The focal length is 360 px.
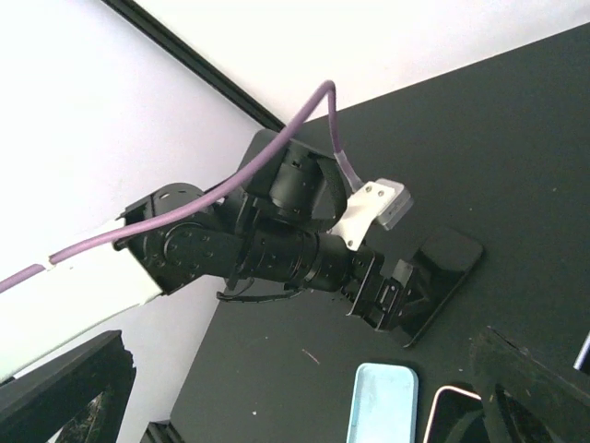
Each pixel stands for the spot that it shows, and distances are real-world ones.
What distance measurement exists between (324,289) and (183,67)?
2.174 feet

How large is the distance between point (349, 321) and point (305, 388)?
109 millimetres

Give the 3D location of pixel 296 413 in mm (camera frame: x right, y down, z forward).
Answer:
(7, 256, 481)

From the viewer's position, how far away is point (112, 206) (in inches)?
28.19

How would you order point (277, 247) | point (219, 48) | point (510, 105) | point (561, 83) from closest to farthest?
point (277, 247) → point (561, 83) → point (510, 105) → point (219, 48)

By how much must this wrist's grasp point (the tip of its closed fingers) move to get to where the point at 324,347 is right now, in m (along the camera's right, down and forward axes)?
(0.044, 0.139, 0.403)

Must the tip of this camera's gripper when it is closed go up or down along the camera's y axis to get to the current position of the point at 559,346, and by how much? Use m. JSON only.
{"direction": "down", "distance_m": 0.073}

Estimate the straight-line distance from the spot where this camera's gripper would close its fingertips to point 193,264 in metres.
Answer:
0.194

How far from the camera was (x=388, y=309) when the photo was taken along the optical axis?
0.324 meters

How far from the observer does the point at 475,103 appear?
50.4 cm

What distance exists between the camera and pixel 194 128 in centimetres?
81.1

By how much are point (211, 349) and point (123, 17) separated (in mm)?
688

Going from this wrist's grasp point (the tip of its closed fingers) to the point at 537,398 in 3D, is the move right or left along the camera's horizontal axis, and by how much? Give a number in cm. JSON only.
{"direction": "right", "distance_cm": 4.5}

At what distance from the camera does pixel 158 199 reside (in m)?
0.284

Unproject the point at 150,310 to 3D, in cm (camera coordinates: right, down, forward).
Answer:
(-29.8, 18.6, 76.1)

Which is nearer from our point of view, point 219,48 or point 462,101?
point 462,101

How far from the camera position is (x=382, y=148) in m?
0.612

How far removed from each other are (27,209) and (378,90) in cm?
68.2

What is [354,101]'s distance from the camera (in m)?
0.751

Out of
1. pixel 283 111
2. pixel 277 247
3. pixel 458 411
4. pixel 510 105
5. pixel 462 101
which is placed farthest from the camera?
pixel 283 111

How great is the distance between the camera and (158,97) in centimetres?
76.4

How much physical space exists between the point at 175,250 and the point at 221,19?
0.580 metres

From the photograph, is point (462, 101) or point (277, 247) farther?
point (462, 101)

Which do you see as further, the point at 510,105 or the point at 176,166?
the point at 176,166

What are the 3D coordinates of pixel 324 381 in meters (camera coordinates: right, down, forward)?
(0.043, 0.209, 0.473)

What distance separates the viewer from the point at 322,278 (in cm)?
33.2

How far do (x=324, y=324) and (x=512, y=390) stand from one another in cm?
45.7
